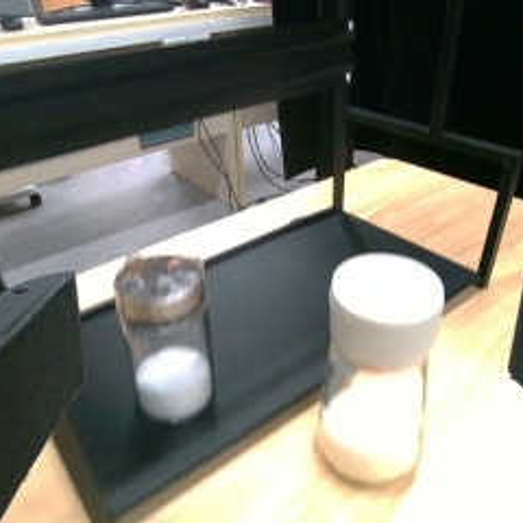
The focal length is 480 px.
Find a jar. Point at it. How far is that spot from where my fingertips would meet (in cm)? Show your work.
Where the fingertips would meet: at (286, 293), depth ≈ 11.4 cm
Jar: at (386, 288), depth ≈ 23.1 cm
Forward = object depth − fingertip depth = 23.1 − 11.4 = 11.7 cm
Right of the fingertips ≈ 5.9 cm
Down from the fingertips ≈ 0.5 cm
Total distance = √(forward² + right² + down²) = √(11.7² + 5.9² + 0.5²) = 13.1 cm
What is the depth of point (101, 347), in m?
0.41
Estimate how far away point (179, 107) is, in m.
0.37
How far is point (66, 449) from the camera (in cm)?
31.0
